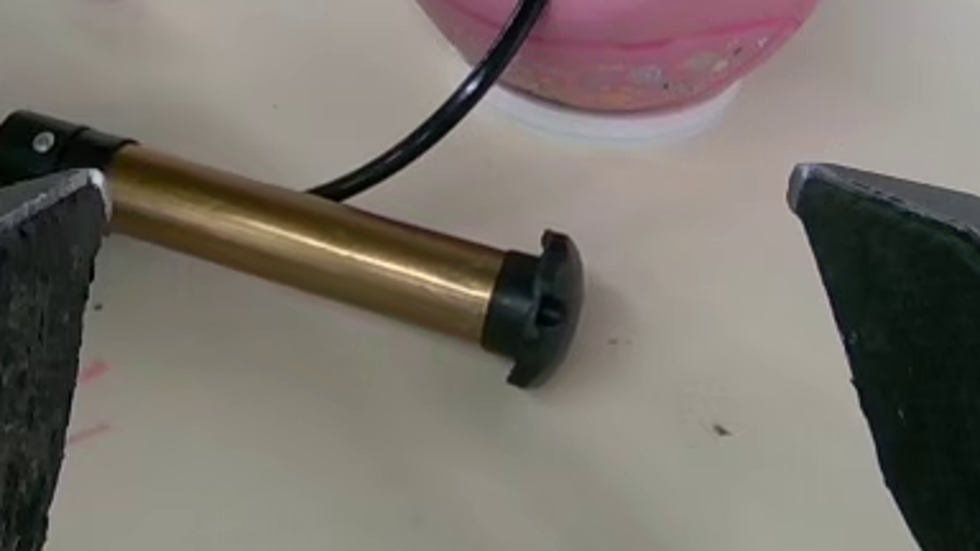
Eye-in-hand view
The width of the black fitting at (534, 315) is 2.3 cm.
The longest measurement of the black fitting at (534, 315) is around 4.3 cm.
